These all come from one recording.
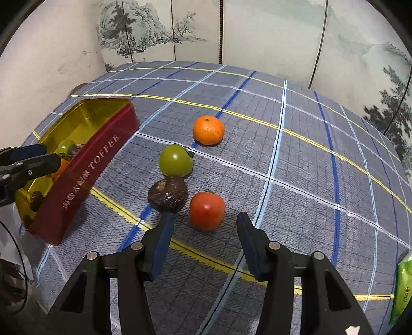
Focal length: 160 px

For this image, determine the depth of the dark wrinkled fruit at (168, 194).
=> 13.3 centimetres
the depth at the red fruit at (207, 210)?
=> 12.5 centimetres
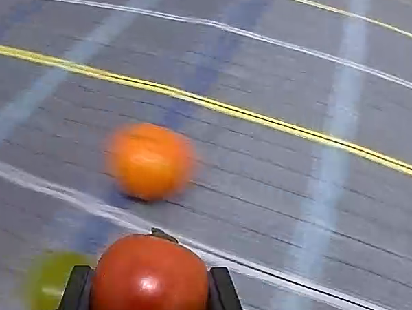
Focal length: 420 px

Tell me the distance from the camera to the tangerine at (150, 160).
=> 20.9 centimetres
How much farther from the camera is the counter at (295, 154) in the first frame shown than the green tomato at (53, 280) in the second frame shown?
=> 3.7 centimetres
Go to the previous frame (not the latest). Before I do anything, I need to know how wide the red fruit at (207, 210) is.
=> 3.0 centimetres
